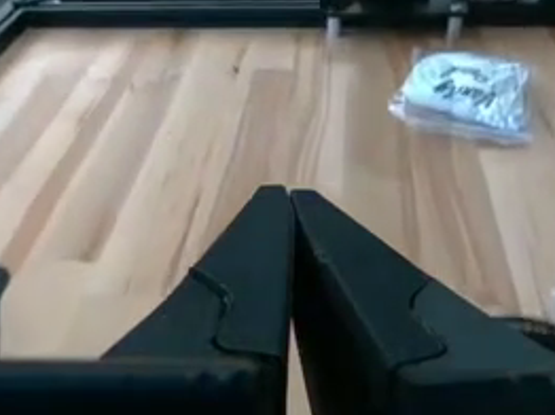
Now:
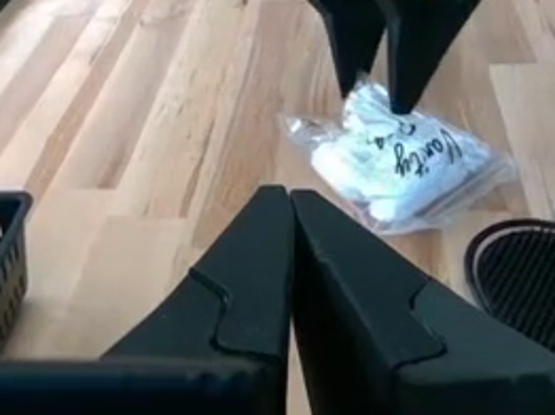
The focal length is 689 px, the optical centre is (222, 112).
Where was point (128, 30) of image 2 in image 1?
[117, 93]
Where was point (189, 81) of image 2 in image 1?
[177, 150]
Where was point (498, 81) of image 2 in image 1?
[489, 167]
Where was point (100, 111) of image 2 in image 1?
[85, 177]
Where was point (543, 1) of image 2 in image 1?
[533, 85]
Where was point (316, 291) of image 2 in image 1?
on the gripper
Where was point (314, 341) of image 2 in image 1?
on the gripper
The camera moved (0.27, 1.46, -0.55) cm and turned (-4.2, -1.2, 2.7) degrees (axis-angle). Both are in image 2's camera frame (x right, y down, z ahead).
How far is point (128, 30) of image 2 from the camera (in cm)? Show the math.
Match in image 1: (117, 93)
Lens distortion: small
With the camera's turn undone = (117, 93) rotated by (4.2, 1.2, -2.7) degrees = (129, 47)
Shift in y = 47 − 30 = 17 px
Pixels from centre = 47 − 112 = -65 px
Depth = (focal length × move down − pixels from centre × move ahead) ÷ shift = (689 × 1.46 − (-65) × (-0.55)) ÷ 17 = (1005.94 − 35.75) ÷ 17 = 970.19 ÷ 17 = 57.1 cm
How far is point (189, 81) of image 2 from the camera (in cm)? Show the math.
Match in image 1: (177, 150)
Lens distortion: small
With the camera's turn undone = (177, 150) rotated by (4.2, 1.2, -2.7) degrees = (192, 101)
Shift in y = 101 − 81 = 20 px
Pixels from centre = 101 − 112 = -11 px
Depth = (focal length × move down − pixels from centre × move ahead) ÷ shift = (689 × 1.46 − (-11) × (-0.55)) ÷ 20 = (1005.94 − 6.05) ÷ 20 = 999.89 ÷ 20 = 50.0 cm
